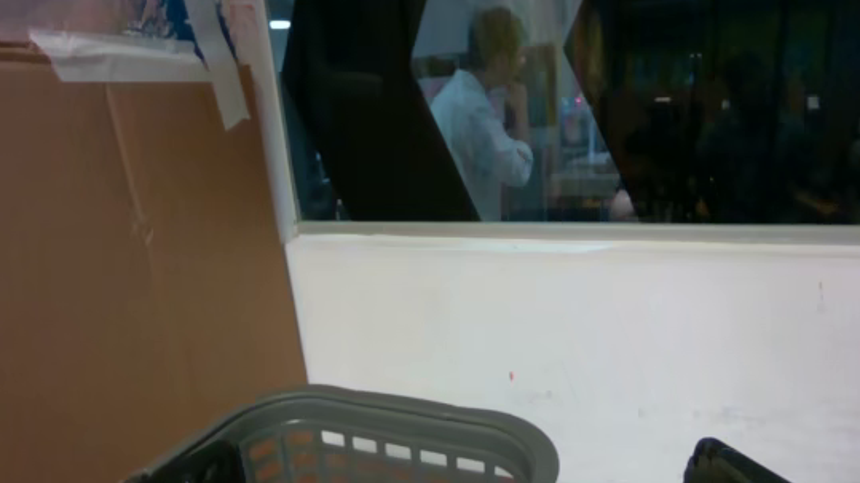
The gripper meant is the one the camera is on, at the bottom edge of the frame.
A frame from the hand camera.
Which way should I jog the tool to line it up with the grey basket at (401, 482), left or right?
Left

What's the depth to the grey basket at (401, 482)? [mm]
457 mm

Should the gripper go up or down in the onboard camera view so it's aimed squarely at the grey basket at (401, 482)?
Down

